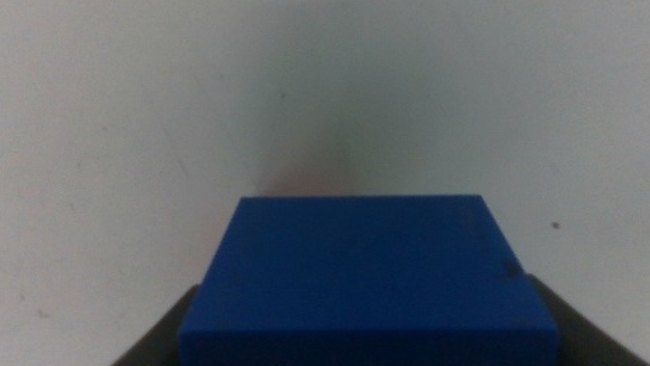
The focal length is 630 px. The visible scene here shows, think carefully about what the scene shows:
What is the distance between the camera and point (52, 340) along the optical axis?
0.960 feet

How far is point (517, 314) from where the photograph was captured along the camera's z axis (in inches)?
4.19

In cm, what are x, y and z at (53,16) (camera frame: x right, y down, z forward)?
(-12.1, -7.5, 28.8)

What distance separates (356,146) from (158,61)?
0.328ft

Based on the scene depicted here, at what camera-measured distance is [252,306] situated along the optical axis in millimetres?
143

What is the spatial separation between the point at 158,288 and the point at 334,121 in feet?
0.369

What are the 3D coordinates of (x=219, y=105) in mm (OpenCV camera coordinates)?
(-49, -36, 297)

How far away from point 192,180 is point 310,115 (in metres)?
0.063

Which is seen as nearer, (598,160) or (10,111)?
(10,111)

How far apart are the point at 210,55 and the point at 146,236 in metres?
0.089

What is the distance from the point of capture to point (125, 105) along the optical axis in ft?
0.959

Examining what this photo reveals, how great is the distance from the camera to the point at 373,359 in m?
0.133

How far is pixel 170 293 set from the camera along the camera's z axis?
0.298m

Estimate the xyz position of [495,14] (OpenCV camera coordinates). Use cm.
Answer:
(8.4, -8.3, 31.1)

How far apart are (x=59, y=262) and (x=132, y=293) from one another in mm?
35

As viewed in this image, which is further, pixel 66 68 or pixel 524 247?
pixel 524 247

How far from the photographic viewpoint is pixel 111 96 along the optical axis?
0.957 ft

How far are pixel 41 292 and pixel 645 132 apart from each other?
0.301 metres

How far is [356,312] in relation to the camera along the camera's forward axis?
14.3 cm

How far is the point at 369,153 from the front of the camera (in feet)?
1.004
